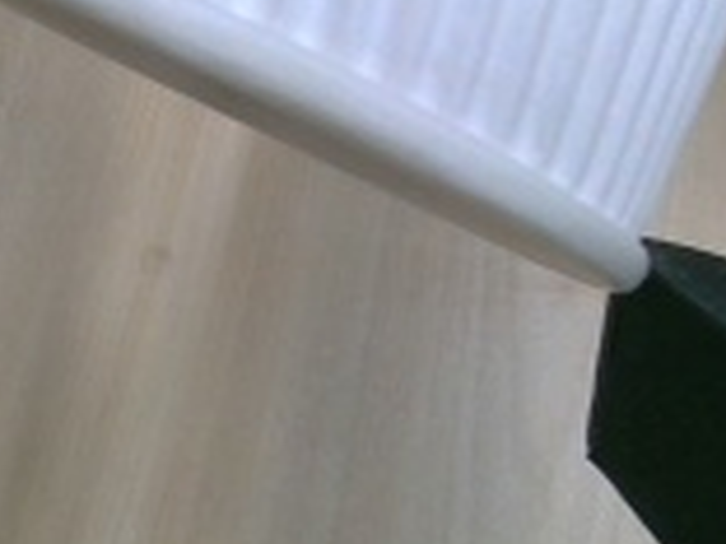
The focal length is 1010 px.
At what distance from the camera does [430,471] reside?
193 mm

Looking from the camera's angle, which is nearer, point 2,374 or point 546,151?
point 546,151

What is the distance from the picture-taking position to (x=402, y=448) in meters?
0.193

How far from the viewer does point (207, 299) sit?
18.9cm

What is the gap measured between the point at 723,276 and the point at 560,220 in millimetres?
22

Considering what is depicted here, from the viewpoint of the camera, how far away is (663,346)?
0.280ft

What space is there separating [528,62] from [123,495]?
0.129 m

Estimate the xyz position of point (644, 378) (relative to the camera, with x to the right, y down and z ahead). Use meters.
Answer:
(0.021, 0.008, 0.088)

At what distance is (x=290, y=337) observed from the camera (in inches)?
7.55

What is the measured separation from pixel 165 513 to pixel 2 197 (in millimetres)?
65

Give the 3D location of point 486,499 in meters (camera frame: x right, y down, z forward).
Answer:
(0.021, 0.041, 0.195)

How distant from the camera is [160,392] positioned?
0.591 ft

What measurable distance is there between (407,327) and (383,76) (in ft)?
0.461

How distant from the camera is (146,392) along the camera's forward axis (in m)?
0.179

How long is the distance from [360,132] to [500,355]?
147mm

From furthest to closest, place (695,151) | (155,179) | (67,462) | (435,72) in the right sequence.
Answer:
(695,151), (155,179), (67,462), (435,72)

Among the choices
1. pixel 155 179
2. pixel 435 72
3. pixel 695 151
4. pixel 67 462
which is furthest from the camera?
pixel 695 151

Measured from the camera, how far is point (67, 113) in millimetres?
190

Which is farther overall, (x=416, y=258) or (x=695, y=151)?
(x=695, y=151)

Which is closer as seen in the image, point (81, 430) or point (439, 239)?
point (81, 430)

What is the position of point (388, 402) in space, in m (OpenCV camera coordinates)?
(0.004, 0.024, 0.194)

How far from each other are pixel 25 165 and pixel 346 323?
0.068 metres

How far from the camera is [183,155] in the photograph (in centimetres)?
19.6
